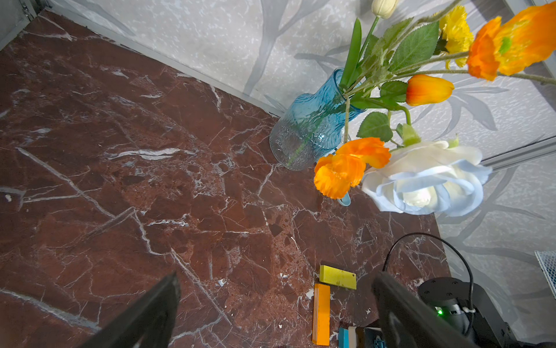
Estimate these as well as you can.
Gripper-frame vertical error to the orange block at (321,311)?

28.4 centimetres down

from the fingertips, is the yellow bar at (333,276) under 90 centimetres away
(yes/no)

yes

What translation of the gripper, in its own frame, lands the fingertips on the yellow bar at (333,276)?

11.5 centimetres right, 26.5 centimetres down, 20.2 centimetres forward

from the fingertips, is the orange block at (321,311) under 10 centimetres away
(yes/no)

no

